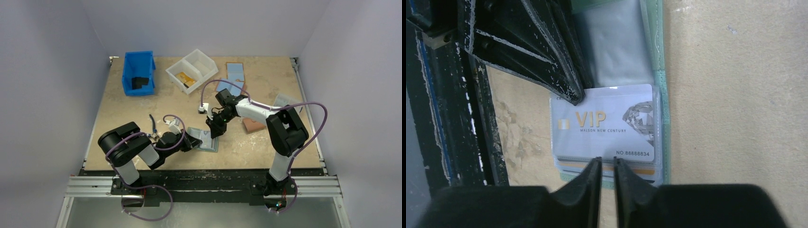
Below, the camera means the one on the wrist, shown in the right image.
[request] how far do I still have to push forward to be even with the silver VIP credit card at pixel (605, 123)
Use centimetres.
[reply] 2.8
